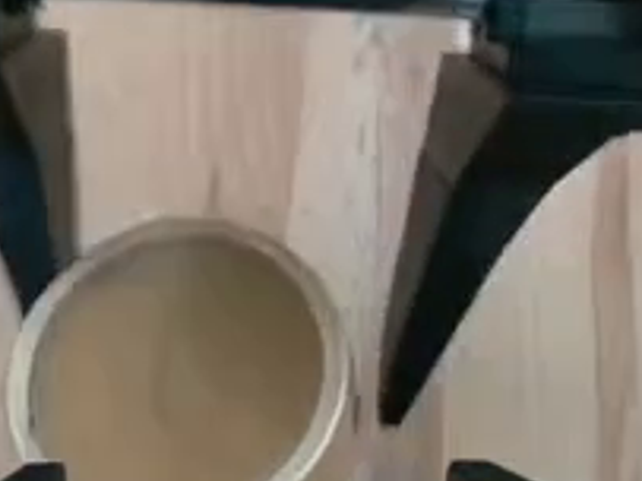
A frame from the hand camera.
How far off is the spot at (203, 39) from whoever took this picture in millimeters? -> ~348 millimetres
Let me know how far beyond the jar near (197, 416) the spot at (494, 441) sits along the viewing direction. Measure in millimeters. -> ~98 millimetres
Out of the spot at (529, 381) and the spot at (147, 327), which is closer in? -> the spot at (147, 327)
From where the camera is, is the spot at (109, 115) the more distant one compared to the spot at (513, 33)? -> yes
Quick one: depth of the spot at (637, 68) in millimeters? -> ~175 millimetres
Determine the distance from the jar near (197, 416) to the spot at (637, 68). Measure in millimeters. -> ~90 millimetres
